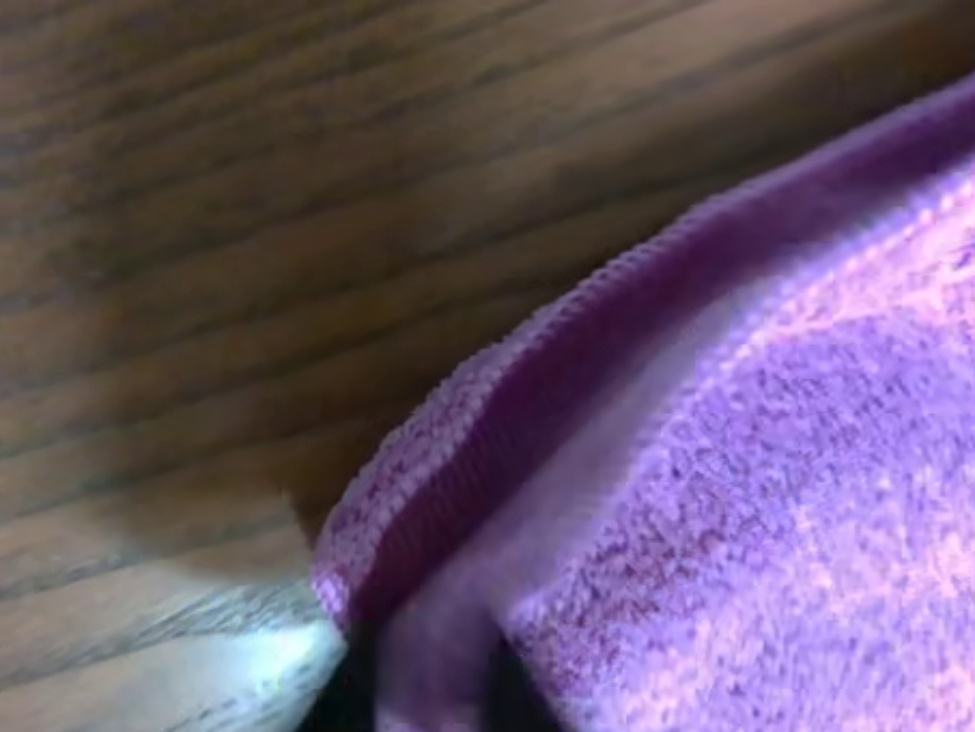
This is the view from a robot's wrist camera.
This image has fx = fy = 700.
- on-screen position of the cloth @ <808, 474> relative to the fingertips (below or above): Above.
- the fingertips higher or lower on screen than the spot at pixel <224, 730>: Higher.
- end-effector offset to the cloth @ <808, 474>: Right: 64mm, up: 9mm, forward: 26mm.
